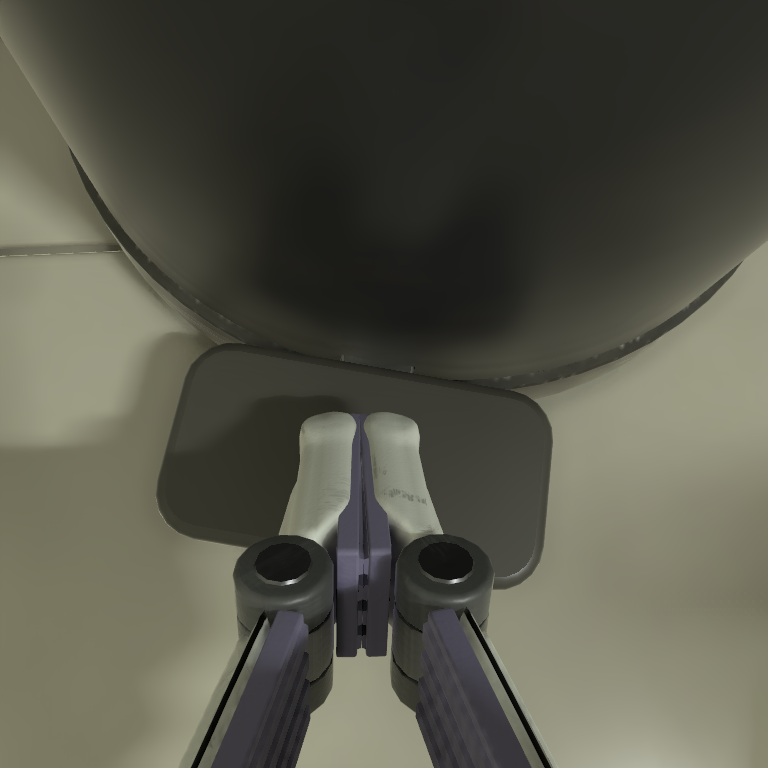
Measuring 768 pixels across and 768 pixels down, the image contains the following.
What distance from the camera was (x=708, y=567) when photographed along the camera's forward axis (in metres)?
0.201

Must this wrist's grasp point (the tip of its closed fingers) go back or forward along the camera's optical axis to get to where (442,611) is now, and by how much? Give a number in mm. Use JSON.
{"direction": "back", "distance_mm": 43}

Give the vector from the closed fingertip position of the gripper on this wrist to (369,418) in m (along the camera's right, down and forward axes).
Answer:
(0.002, -0.016, 0.003)

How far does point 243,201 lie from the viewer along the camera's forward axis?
115 millimetres

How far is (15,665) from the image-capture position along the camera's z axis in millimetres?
182

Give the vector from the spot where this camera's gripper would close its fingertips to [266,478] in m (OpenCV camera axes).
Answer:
(-0.023, 0.000, 0.023)

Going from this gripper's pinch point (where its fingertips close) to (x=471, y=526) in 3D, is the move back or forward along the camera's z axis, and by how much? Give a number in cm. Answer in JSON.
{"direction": "forward", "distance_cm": 2.2}

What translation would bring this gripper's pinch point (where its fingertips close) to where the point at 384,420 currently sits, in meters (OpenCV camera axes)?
(0.005, -0.016, 0.001)

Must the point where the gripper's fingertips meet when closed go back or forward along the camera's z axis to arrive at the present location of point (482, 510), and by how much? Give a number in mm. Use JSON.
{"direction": "forward", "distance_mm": 24}

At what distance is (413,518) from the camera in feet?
0.359

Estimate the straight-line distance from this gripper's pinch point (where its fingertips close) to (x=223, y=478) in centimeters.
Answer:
4.0

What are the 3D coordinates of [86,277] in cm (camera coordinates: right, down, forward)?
(-9.8, -3.5, 21.7)

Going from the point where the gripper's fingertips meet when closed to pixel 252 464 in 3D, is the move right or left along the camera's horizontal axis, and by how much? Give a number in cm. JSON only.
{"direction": "left", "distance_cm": 2.7}

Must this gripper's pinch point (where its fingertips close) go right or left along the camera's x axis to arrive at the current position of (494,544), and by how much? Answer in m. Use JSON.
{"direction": "right", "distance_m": 0.031}

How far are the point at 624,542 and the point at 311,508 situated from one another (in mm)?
128

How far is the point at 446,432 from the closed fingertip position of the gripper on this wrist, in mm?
37

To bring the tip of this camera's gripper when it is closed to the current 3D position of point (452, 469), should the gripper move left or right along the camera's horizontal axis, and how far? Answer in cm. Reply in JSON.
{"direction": "right", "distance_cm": 2.2}

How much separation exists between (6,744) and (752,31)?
0.222 metres

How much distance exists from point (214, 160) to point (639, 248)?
7.5 cm

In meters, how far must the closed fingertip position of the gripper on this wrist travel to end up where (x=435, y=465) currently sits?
0.032
